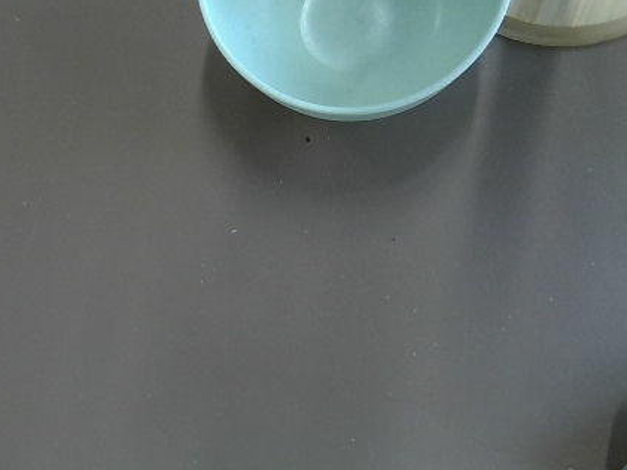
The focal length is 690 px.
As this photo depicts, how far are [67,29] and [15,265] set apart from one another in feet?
0.416

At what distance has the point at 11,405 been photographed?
0.337 m

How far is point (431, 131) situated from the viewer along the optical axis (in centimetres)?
34.0

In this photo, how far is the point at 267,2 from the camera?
0.338 m

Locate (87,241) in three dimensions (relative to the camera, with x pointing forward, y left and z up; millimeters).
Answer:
(347, 115, -3)

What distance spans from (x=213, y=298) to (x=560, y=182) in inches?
6.91

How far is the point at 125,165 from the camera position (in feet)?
1.151

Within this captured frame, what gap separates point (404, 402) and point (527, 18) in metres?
0.191

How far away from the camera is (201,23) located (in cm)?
35.9

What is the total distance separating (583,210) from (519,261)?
0.038 m

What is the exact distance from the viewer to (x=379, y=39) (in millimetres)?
340

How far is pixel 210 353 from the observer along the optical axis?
33.3 cm

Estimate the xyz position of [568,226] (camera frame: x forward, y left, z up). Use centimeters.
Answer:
(32.8, -12.0, 0.4)

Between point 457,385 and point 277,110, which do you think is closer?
point 457,385

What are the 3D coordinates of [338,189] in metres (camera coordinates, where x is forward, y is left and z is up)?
(0.340, -0.012, 0.022)

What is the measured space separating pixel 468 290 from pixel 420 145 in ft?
0.244

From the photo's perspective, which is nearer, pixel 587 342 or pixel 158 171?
pixel 587 342

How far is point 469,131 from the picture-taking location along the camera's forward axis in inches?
13.32

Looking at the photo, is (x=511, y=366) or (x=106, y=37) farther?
(x=106, y=37)

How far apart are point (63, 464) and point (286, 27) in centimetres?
24.1

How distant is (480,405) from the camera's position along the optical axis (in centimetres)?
31.9
